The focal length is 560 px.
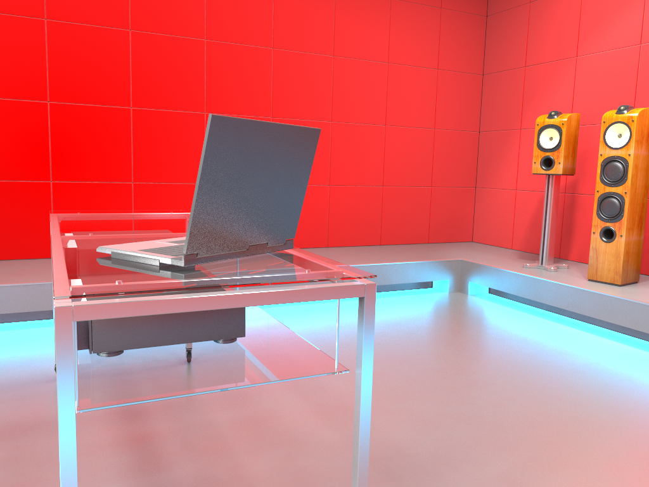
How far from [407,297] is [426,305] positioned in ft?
0.75

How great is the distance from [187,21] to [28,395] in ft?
8.91

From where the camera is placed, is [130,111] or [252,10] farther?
[252,10]

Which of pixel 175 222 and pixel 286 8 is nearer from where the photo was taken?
pixel 175 222

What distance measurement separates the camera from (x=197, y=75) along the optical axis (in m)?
3.93

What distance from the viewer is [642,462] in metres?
1.77

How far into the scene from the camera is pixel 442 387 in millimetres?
2336

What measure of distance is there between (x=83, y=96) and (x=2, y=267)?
1186 mm

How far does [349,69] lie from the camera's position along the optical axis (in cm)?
443

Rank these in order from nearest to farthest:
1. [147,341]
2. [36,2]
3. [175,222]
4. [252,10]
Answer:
[147,341]
[175,222]
[36,2]
[252,10]

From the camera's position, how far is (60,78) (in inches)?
140

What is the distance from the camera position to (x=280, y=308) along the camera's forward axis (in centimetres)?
356

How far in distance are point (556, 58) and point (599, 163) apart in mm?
1338

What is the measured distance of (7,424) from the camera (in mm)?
1896

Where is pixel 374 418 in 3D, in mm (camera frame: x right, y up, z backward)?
(179, -629, -2026)

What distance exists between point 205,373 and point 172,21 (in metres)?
3.32

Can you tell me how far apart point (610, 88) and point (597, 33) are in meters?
0.42

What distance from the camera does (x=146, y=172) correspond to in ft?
12.7

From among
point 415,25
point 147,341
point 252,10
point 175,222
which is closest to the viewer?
point 147,341

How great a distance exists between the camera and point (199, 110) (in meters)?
3.96

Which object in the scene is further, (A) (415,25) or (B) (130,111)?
(A) (415,25)

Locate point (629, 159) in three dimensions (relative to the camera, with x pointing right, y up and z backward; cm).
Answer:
(174, 48, -321)

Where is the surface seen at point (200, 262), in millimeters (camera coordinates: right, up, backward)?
(-238, -37, -1080)
